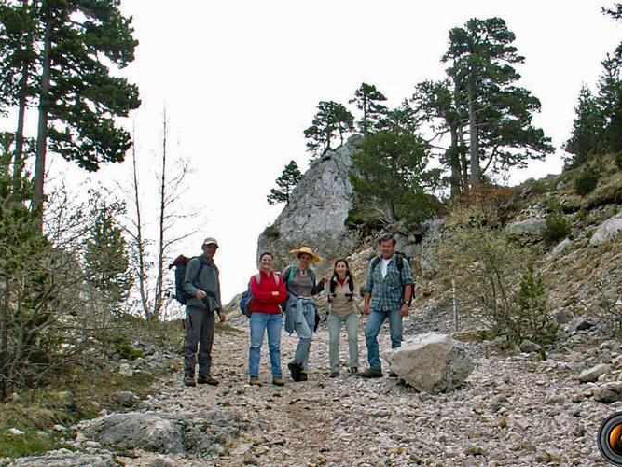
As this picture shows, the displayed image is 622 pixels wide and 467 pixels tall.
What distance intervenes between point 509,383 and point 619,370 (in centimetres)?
132

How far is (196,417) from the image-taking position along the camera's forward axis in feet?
20.7

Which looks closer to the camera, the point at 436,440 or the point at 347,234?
the point at 436,440

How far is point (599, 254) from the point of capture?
1554 centimetres

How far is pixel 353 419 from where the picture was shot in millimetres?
6628

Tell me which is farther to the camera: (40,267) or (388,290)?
(388,290)

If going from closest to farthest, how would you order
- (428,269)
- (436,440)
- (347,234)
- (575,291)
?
(436,440), (575,291), (428,269), (347,234)

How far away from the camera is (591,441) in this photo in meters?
5.03

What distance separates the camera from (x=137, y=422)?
18.8 feet

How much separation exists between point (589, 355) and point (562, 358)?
1.37 ft

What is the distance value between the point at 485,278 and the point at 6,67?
17.1 meters

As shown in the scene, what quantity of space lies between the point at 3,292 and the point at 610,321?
30.2ft

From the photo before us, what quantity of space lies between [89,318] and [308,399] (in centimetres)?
330

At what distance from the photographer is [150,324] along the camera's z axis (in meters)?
12.4

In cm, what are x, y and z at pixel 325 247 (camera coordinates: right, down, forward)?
(108, 98, 3950)

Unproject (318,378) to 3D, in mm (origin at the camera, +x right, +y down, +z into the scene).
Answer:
(123, 2416, 9074)

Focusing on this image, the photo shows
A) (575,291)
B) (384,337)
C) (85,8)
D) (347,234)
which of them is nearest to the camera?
(575,291)

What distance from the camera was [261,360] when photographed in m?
11.6

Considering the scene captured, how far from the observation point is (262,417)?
683cm

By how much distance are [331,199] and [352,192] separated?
152 inches

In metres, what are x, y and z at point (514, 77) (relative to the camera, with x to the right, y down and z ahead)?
(11.94, -9.12, 32.23)

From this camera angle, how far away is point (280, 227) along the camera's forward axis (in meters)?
45.6

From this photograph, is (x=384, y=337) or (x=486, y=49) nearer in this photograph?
(x=384, y=337)
